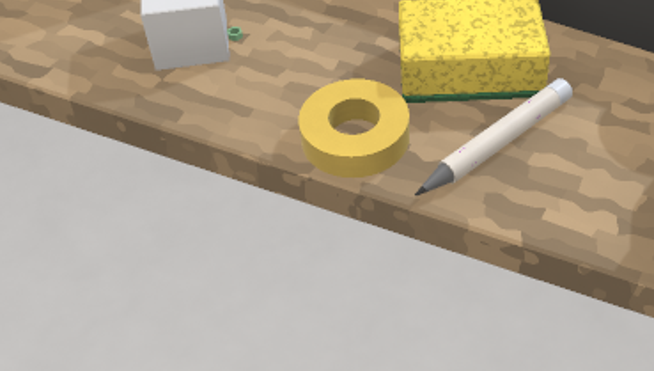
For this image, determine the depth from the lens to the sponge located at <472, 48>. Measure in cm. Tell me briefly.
Around 59.0 centimetres.
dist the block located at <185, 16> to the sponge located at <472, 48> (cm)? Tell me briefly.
That's roughly 18.8 centimetres.
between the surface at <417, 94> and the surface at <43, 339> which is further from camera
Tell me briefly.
It's the surface at <43, 339>.
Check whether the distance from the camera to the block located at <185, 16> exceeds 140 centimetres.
no
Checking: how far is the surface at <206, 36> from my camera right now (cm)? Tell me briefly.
The depth is 64.1 centimetres.
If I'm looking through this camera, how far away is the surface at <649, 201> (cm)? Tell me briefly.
Approximately 54.7 centimetres.
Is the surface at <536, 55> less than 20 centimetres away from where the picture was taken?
no
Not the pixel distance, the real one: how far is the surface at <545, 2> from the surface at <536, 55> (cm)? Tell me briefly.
approx 8.9 centimetres
